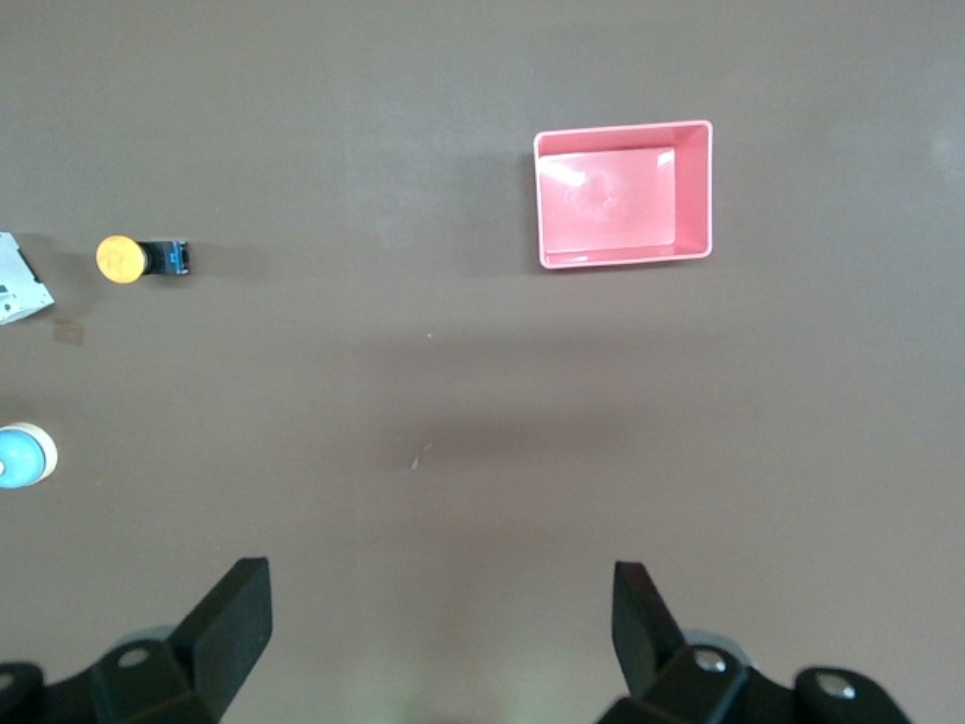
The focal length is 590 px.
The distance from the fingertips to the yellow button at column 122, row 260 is 0.446 metres.
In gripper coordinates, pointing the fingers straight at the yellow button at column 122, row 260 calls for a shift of 0.283 metres to the left and 0.108 metres up.
